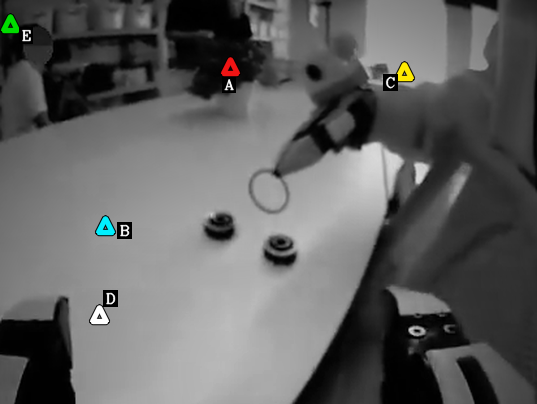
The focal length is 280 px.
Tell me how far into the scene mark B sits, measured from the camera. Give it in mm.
361
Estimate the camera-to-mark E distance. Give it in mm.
921
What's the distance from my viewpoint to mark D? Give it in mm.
229
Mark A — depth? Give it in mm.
827
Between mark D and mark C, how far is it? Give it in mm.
5417
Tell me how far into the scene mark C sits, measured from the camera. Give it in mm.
4249
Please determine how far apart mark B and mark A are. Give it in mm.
686
